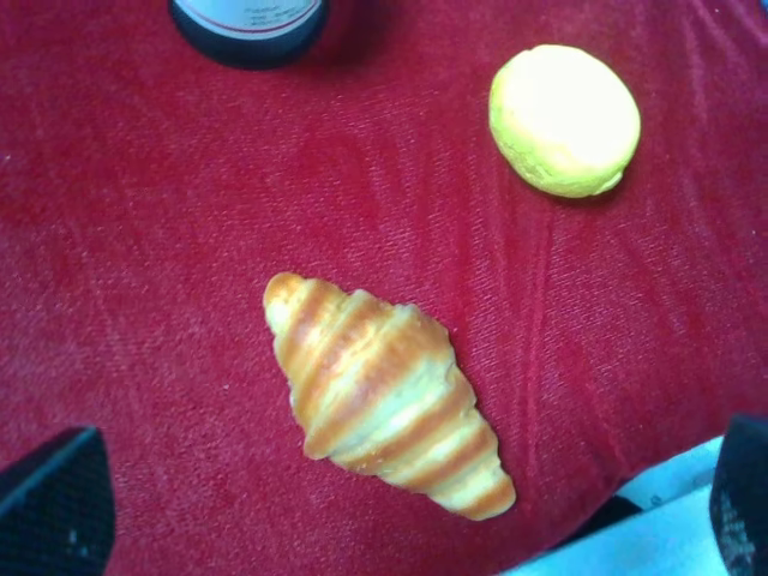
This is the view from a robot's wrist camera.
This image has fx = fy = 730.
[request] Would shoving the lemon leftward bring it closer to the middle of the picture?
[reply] Yes.
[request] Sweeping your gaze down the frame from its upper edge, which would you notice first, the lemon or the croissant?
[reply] The lemon.
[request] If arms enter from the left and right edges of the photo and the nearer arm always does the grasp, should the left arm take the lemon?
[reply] No.
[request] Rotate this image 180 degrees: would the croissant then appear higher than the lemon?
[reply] Yes.
